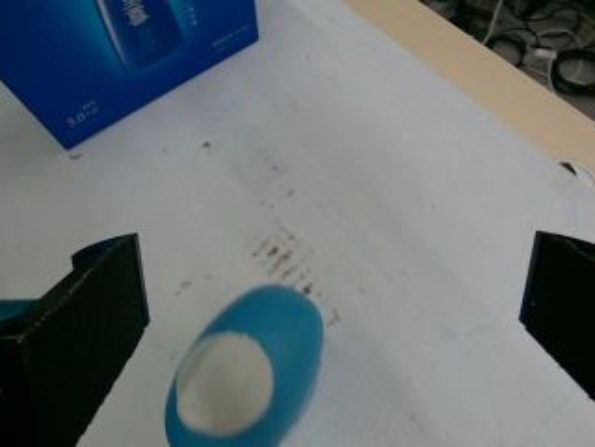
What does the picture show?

Two black gripper fingers are over a stained white surface with a blue and white rounded object and a blue printed box on it, and cables are visible beyond the edge.

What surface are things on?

A stained white tabletop

camera to point (x=144, y=84) distance pls
(Unit: cm) Reply in plain English.

Point (x=144, y=84) is at a depth of 41.2cm.

Give me the range from the camera to the box near (x=105, y=56). (Unit: cm) Reply in plain English.

By my estimate, the box near (x=105, y=56) is 36.2cm from the camera.

Is distance camera to point (x=445, y=403) smaller than 20cm?

No.

